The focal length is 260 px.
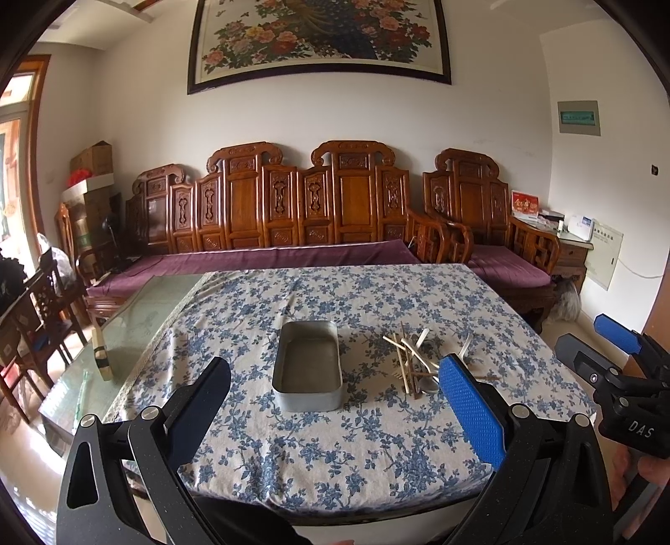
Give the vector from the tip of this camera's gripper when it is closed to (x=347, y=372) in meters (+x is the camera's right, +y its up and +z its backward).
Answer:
(0.027, -0.142, -0.372)

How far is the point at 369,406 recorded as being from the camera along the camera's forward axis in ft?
1.388

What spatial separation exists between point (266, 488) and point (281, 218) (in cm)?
146.4

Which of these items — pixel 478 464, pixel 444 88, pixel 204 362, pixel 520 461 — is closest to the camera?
pixel 520 461

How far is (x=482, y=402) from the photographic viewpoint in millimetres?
75

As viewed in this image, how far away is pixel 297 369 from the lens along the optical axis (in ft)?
1.669

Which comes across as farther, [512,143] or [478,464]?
[512,143]

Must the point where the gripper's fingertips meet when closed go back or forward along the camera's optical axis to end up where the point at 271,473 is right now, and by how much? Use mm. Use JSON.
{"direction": "forward", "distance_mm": 173}

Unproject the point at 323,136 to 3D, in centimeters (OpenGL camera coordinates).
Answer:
(-7.3, 93.8, -143.1)

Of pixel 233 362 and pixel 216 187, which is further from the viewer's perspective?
pixel 216 187

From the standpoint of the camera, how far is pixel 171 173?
4.671 ft

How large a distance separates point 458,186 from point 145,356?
1.845 metres

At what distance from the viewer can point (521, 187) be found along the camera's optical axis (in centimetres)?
150.4

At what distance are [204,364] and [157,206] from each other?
1589mm

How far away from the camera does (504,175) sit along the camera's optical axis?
1.486 meters

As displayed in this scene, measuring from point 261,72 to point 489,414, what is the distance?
1.896 metres

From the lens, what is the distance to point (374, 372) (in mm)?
499

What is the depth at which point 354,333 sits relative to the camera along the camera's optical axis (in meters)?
0.616

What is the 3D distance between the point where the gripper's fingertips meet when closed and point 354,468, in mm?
302

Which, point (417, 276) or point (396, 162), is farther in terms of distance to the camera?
point (396, 162)

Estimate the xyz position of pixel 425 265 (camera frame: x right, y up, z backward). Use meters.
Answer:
(0.361, 0.081, -0.984)

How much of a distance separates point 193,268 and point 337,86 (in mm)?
1426

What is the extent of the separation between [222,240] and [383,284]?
3.878 ft

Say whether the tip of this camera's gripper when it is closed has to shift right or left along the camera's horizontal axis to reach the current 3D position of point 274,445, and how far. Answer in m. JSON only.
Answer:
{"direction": "left", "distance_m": 0.096}

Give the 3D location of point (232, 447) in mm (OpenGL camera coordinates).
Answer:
(-168, -265, -336)

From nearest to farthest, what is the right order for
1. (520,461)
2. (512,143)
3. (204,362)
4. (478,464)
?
(520,461), (478,464), (204,362), (512,143)

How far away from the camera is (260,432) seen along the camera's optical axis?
0.370 m
